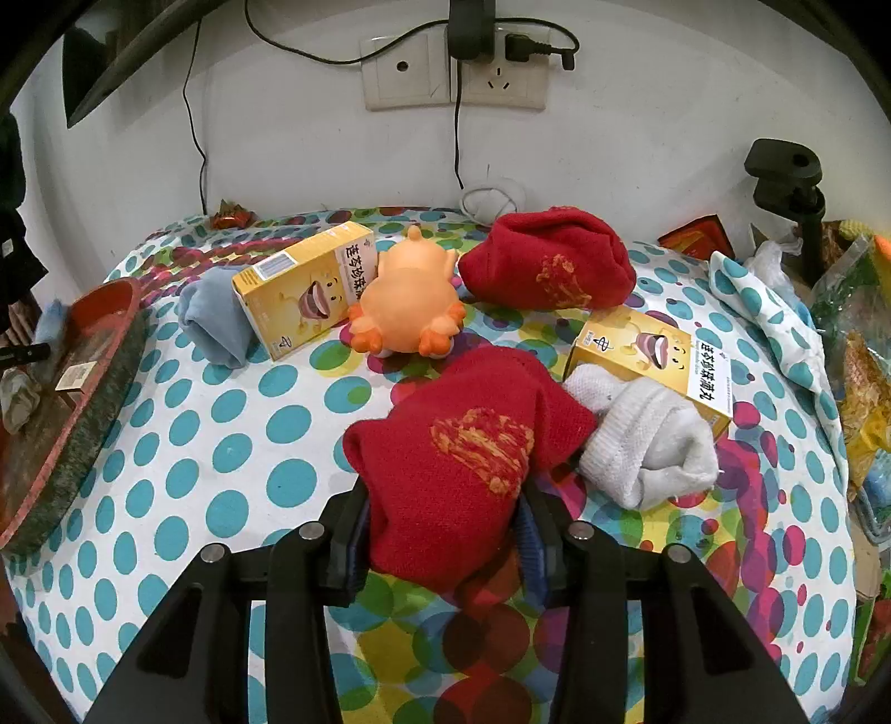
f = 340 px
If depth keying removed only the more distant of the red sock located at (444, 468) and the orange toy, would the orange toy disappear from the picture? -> yes
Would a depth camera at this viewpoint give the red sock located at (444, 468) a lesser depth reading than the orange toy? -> yes
